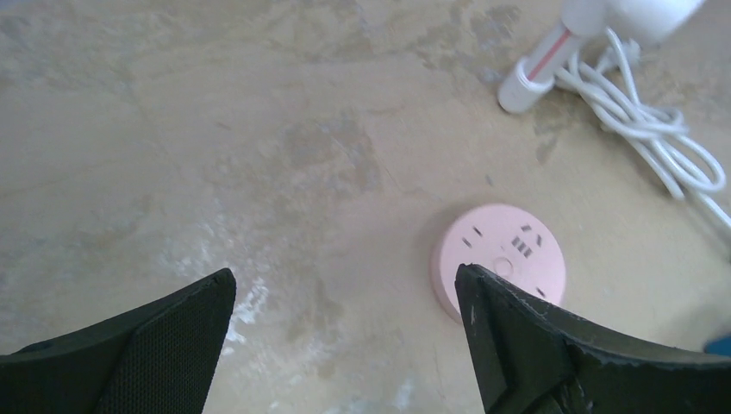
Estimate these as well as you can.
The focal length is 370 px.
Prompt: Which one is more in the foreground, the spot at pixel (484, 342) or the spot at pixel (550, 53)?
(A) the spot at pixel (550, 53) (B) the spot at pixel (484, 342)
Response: B

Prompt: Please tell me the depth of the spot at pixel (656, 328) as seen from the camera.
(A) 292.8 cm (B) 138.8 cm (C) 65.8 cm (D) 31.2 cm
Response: D

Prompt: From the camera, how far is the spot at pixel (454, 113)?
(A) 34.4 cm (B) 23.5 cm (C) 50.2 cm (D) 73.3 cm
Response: A

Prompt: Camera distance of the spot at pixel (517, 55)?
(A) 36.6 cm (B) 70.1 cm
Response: A

